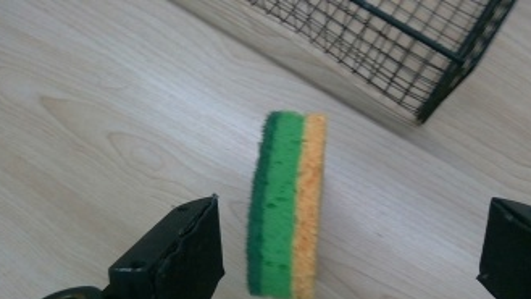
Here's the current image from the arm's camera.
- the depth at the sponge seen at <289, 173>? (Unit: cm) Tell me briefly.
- 13.6 cm.
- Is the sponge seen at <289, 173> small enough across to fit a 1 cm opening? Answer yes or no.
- No
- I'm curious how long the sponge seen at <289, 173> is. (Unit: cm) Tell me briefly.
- 7.5 cm, roughly.
